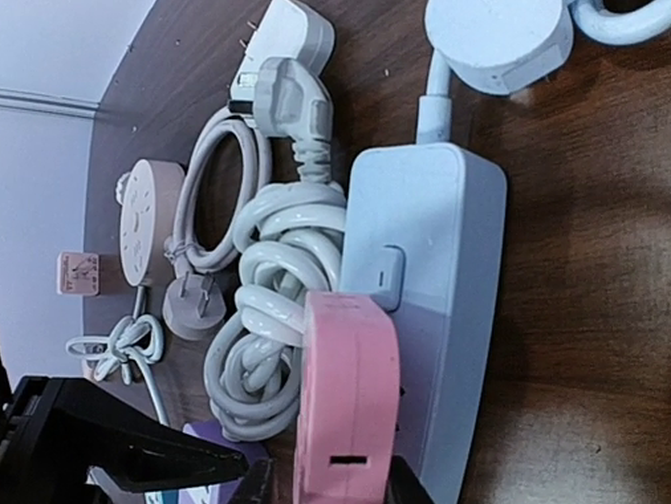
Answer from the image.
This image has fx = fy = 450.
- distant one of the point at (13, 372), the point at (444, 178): The point at (13, 372)
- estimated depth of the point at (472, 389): 11.8 cm
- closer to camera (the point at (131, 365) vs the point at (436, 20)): The point at (436, 20)
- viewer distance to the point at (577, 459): 10.4 cm
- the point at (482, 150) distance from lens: 13.5 cm
